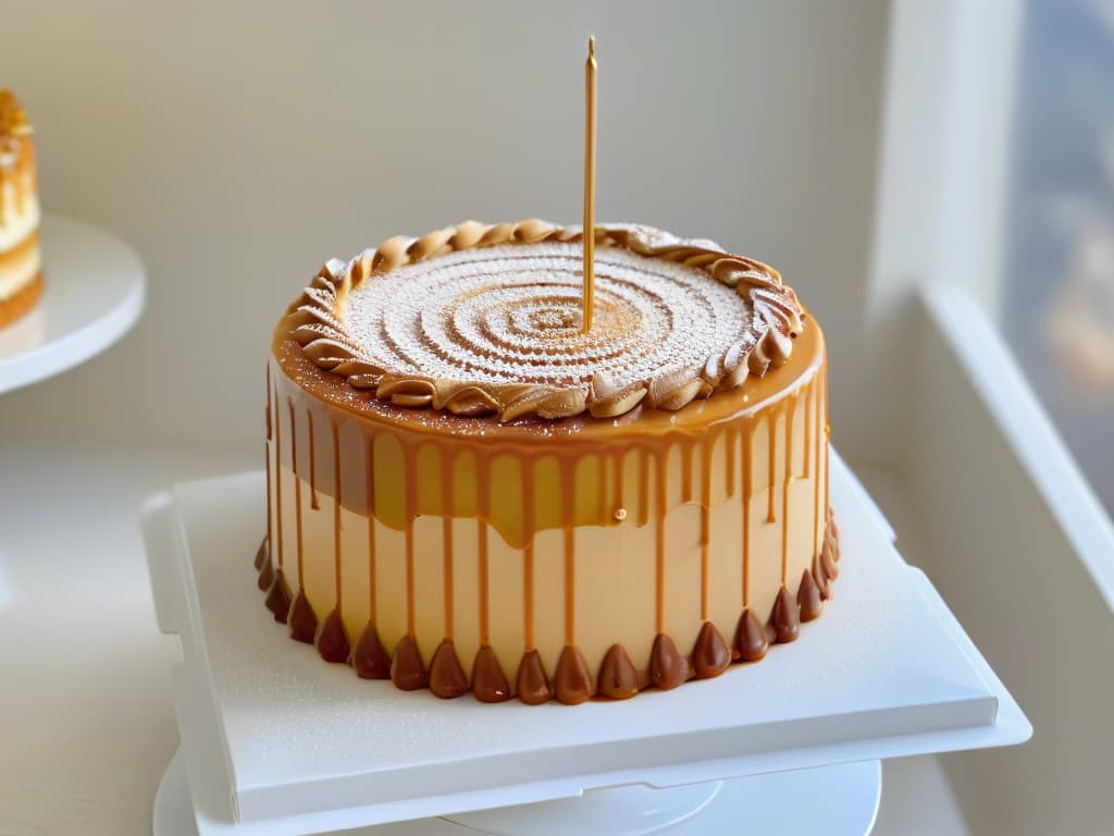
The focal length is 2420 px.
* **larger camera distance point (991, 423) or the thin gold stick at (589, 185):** point (991, 423)
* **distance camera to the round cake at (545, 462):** 31.9in
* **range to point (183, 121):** 46.6in
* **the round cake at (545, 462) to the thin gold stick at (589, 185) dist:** 4.6in
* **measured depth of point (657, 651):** 33.0in
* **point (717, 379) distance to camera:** 32.9in
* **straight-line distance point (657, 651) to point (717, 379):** 3.8in
